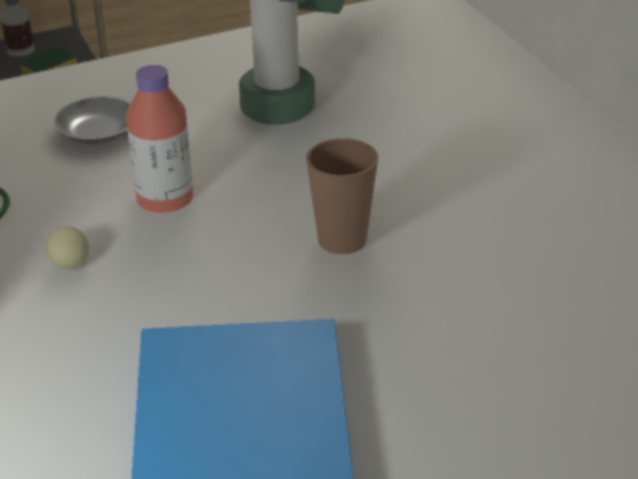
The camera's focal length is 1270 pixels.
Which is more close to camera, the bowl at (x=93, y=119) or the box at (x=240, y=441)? The box
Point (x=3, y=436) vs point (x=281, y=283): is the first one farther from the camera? No
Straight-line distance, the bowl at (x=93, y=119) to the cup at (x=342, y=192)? 37.8 centimeters
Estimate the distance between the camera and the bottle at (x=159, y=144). 120.3 centimeters
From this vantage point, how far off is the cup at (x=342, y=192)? 113.8 centimeters
